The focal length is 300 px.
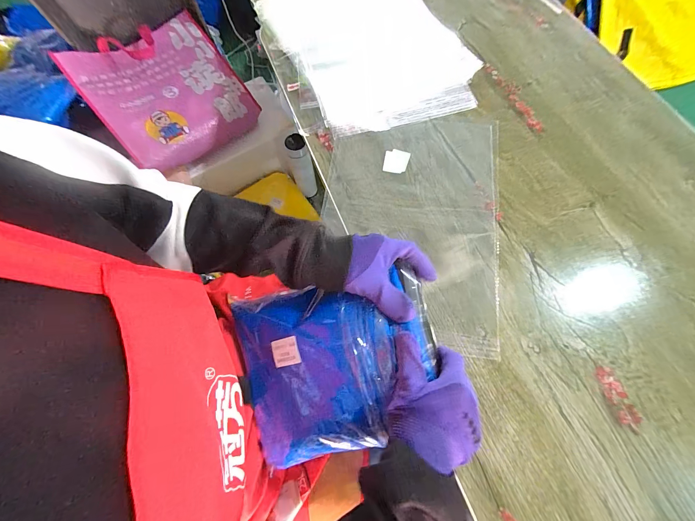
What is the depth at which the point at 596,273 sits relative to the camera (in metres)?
0.407

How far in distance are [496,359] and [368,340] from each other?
0.588ft

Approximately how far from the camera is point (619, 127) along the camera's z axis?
506mm

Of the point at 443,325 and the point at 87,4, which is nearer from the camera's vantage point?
the point at 443,325

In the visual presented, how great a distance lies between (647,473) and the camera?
12.79 inches

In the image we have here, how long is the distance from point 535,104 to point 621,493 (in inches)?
22.67

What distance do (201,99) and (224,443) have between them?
77.4 cm

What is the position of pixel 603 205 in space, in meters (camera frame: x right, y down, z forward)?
(0.386, -0.083, 0.447)

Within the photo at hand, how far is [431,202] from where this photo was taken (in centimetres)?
46.2

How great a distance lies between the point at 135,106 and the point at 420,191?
676 millimetres

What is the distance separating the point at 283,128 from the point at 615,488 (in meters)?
0.923

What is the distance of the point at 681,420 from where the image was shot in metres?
0.342

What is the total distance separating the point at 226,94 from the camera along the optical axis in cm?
74.4

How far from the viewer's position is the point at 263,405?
14.55 inches

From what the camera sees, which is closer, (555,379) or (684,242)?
(555,379)

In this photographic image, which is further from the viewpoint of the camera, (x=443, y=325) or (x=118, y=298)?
(x=443, y=325)

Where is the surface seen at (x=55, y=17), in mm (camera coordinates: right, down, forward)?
(-638, -533, 649)

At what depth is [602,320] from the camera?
1.262 ft

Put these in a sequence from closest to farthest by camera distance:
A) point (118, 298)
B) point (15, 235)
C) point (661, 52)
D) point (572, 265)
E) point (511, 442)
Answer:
1. point (15, 235)
2. point (118, 298)
3. point (511, 442)
4. point (572, 265)
5. point (661, 52)

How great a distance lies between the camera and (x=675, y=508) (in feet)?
1.026

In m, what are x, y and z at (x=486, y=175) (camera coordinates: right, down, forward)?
(0.221, -0.136, 0.471)

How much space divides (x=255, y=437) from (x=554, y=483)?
35.0 centimetres

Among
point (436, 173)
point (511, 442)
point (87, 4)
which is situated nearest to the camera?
point (511, 442)
